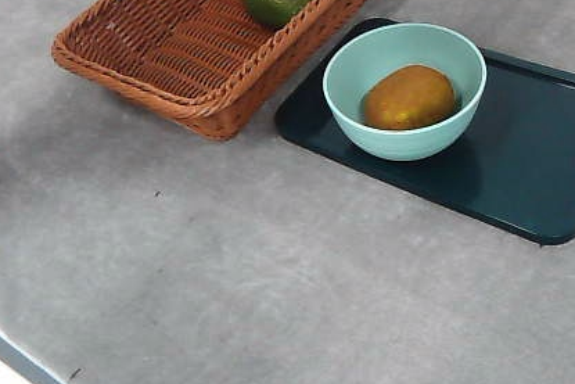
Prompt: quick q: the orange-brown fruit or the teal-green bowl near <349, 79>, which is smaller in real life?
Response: The orange-brown fruit

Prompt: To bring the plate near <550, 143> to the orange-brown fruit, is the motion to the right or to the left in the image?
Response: Left

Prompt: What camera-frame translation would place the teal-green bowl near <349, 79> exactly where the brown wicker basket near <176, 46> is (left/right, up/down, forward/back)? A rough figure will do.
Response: 164 mm left, then 60 mm up, then 99 mm forward

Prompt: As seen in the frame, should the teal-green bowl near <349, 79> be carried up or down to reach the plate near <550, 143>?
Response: Down

